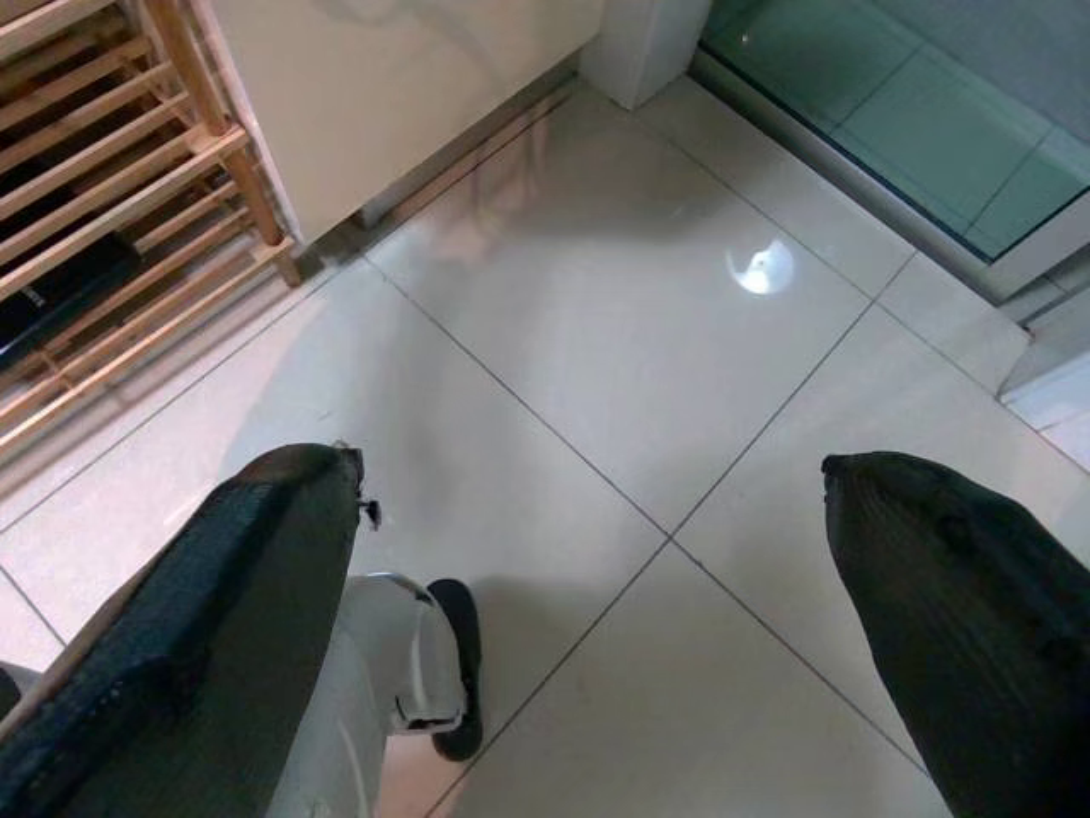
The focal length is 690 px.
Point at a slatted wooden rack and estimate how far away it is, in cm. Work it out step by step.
Position in the image: (108, 103)
Opposite edges: (22, 230), (280, 230)
Apparent size = 280 − 22 = 258 px
True size ≈ 23.8 cm
Depth = focal length × true size ÷ apparent size = 690 × 23.8 ÷ 258 = 63.7 cm
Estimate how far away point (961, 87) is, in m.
1.011
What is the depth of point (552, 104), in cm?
97.3
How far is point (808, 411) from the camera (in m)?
0.845
